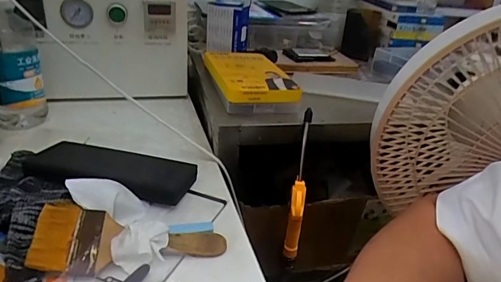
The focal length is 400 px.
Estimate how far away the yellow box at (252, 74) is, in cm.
60.4
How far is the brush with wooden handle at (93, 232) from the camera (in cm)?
34.8
